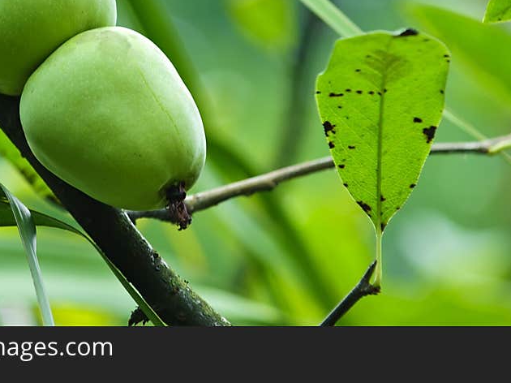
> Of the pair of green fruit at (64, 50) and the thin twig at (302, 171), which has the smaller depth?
Looks like the pair of green fruit.
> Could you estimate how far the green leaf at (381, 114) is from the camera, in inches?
Looks like 12.2 in.
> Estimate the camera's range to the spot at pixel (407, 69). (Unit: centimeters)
It's roughly 29.7 cm from the lens.
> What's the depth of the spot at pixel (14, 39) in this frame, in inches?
I'd say 12.0 in.
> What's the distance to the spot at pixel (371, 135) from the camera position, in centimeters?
It's about 31.6 cm away.
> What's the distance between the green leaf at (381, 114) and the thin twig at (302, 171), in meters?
approx 0.070 m
